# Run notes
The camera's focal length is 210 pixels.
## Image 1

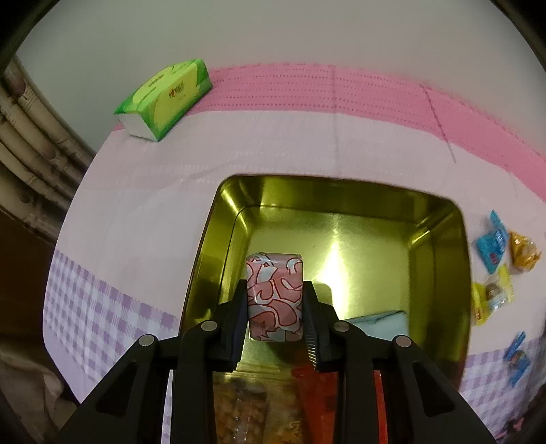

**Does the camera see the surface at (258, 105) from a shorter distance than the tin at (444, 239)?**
No

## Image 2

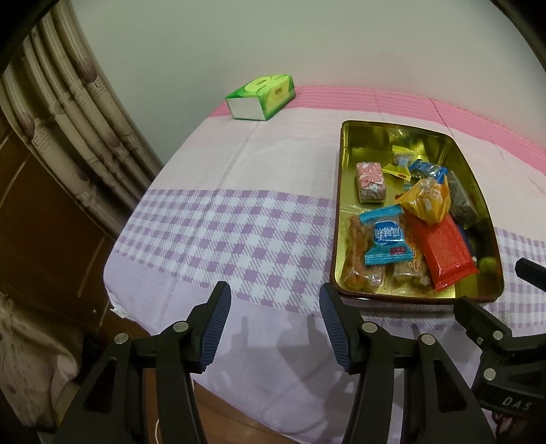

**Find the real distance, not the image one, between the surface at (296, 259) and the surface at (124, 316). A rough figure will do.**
31 cm

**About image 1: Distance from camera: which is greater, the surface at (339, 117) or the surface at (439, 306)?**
The surface at (339, 117)

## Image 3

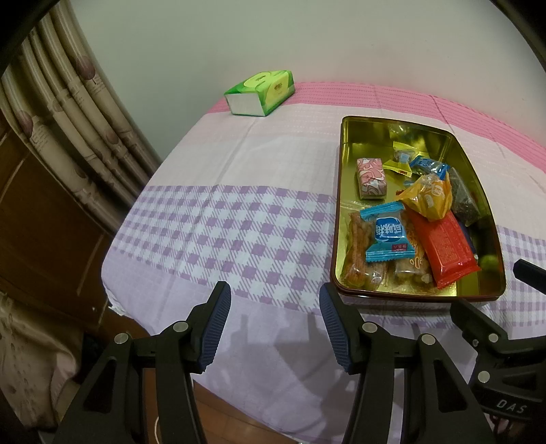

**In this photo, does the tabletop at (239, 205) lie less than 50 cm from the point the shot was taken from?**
Yes

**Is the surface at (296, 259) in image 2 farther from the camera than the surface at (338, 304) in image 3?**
Yes

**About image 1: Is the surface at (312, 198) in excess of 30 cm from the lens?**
No

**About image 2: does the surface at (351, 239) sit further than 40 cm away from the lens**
No

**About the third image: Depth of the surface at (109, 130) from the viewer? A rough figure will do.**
60 cm

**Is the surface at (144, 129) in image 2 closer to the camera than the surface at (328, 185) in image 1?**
No

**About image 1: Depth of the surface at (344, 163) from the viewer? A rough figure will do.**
18 cm

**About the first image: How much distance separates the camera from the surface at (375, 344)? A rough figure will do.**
7 cm

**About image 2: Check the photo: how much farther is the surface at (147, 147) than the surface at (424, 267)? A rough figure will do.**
65 cm

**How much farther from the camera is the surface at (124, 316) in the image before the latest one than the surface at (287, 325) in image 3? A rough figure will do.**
10 cm

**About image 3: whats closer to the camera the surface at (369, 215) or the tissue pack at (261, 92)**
The surface at (369, 215)

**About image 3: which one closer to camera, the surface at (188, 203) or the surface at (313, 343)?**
The surface at (313, 343)

